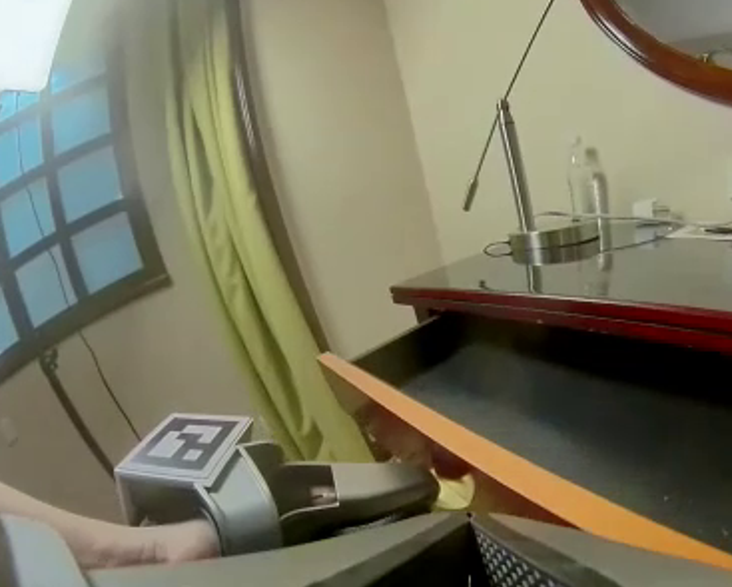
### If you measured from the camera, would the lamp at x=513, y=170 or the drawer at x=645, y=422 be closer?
The drawer

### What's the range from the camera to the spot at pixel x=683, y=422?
14 cm

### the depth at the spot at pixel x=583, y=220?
49 cm

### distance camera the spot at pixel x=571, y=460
17 cm

